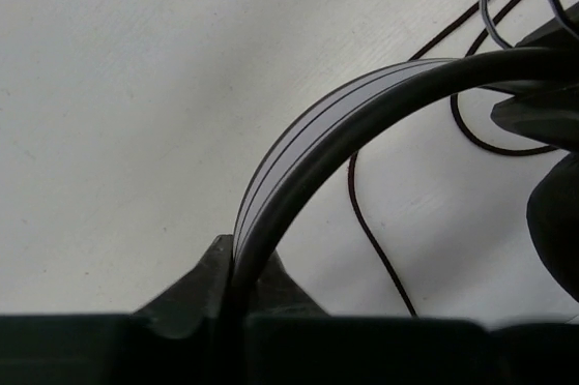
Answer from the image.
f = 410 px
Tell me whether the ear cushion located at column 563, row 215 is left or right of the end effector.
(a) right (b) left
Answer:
a
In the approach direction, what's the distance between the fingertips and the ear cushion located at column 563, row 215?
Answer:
0.006 metres
